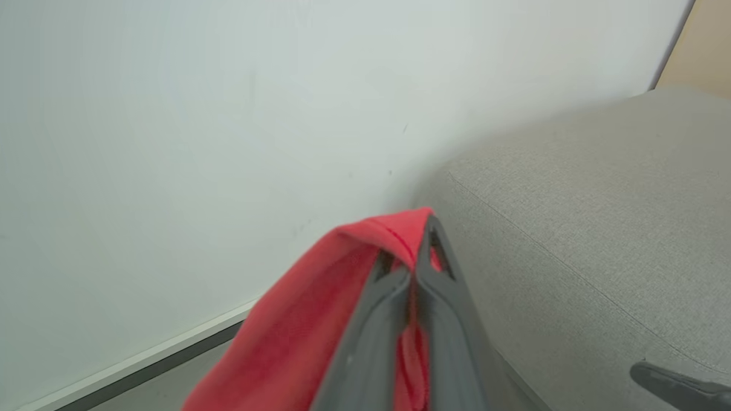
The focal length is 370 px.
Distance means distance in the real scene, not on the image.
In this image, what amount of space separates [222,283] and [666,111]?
3.301ft

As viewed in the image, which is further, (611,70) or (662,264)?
(611,70)

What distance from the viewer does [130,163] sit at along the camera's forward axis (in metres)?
0.441

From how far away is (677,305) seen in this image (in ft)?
1.271

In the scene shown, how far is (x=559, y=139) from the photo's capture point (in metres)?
0.644

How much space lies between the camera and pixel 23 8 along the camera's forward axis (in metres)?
0.320

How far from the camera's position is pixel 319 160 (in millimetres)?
593

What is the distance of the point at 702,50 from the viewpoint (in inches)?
39.06

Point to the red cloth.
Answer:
(289, 371)

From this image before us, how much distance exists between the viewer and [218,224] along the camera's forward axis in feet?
1.816

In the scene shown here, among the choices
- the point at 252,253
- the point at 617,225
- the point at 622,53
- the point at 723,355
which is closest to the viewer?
the point at 723,355

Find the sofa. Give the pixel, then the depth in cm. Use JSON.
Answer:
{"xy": [639, 206], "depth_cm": 49.0}

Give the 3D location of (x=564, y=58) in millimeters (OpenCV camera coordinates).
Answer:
(481, -358, 810)

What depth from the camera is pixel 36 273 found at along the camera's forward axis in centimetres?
44.9

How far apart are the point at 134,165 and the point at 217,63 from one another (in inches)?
6.01

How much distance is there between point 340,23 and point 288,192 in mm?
265

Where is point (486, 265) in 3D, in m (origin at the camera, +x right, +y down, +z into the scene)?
(0.187, 0.093, 0.544)

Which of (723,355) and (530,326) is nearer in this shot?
(723,355)

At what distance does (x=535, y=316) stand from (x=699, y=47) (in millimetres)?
1183
